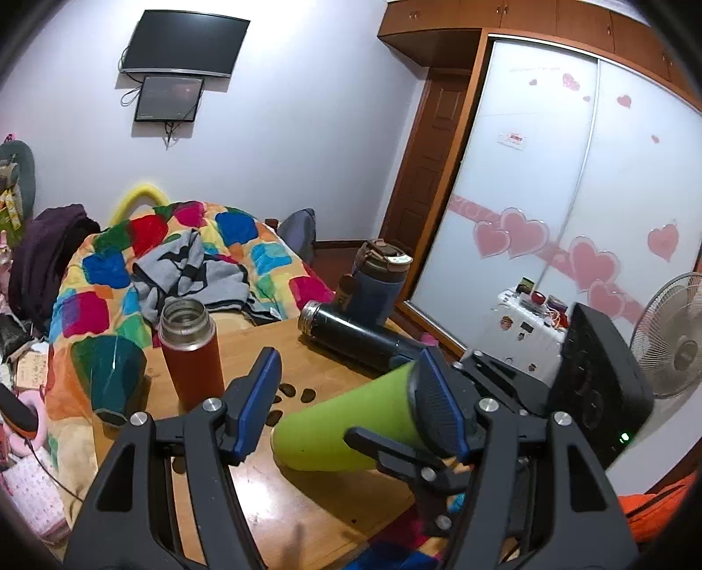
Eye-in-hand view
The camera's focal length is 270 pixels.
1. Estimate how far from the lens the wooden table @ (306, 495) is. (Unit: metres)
0.203
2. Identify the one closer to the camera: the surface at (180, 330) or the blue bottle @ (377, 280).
surface at (180, 330)
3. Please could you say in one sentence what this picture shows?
The picture shows black gripper parts near several drink containers on a wooden table in a bedroom.
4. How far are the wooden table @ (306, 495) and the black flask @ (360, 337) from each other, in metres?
0.224
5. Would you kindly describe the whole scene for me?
This is a bedroom with a wooden table in the foreground holding several flasks and a cup, with black gripper parts in front of them. Behind the table is a bed with a colourful patchwork cover and some grey clothing on it. A screen hangs on the pale wall, and a large wardrobe with sliding doors and a fan are on the right.
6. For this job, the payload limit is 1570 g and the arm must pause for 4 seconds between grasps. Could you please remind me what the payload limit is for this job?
The payload limit for this job is 1570 g.
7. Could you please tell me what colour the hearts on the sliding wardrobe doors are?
The hearts on the wardrobe doors are pink.
